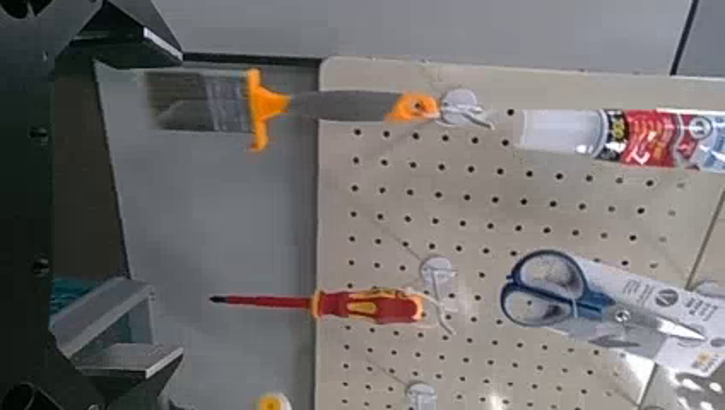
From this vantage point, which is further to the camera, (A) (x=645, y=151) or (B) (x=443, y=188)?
(B) (x=443, y=188)

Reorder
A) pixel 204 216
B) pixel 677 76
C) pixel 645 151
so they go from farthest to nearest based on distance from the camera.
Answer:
pixel 204 216
pixel 677 76
pixel 645 151

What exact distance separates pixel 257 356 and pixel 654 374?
49.2 cm

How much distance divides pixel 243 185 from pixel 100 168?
17.1 cm

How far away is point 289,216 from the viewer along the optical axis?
0.44m

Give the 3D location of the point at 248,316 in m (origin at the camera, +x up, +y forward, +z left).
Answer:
(-0.143, 0.490, 0.153)

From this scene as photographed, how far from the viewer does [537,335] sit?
42.5 centimetres

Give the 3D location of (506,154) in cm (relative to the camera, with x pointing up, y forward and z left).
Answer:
(5.4, 36.3, -13.9)

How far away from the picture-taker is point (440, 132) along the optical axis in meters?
0.36

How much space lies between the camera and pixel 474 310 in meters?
0.42

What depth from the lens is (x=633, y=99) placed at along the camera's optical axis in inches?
13.29

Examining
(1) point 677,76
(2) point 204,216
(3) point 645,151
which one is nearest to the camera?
(3) point 645,151

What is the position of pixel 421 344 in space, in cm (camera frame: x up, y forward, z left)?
(-16.2, 44.3, -6.8)

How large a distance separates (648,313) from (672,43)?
250 mm

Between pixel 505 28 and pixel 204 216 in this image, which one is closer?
pixel 505 28

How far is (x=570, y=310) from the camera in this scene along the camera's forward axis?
319mm

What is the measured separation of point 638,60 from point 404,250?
0.29m

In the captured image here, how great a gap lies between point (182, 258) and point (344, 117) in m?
0.32

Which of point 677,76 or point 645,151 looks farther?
point 677,76

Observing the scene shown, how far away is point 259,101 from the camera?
0.29 meters

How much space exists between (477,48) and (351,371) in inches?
15.72

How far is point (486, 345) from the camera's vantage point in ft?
1.43

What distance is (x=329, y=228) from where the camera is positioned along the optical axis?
1.335 ft
